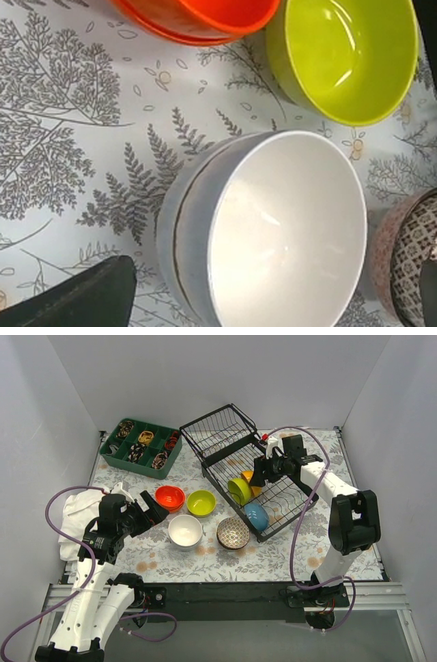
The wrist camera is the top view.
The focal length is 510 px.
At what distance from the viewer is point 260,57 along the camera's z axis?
34.9cm

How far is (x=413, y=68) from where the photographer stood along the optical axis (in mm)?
345

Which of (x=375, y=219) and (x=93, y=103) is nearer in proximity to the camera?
(x=93, y=103)

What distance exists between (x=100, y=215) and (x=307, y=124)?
0.519 ft

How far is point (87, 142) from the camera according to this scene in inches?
11.78

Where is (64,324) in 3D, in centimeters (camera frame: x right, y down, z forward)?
(-3.1, 3.3, 10.4)

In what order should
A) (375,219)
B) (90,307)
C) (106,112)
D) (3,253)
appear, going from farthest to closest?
(375,219) → (106,112) → (3,253) → (90,307)

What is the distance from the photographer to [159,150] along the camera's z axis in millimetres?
319

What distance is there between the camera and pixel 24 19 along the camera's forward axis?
28.3 cm

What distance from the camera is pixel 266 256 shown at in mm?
308

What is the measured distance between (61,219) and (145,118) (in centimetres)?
7.5

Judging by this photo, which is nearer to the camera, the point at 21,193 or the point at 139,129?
the point at 21,193

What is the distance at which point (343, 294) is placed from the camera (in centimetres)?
28.8

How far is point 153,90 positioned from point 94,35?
0.143ft

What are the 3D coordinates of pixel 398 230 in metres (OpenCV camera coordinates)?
(0.125, 0.046, 0.341)

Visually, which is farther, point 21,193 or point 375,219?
point 375,219

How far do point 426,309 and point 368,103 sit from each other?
0.233 meters

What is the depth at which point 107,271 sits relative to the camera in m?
0.130

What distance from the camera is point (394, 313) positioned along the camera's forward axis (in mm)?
347

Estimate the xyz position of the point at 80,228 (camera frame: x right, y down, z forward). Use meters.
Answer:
(-0.077, 0.037, 0.298)

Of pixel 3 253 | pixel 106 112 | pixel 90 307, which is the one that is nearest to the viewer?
pixel 90 307

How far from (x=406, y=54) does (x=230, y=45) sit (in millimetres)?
123

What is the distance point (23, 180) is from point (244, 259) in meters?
0.129
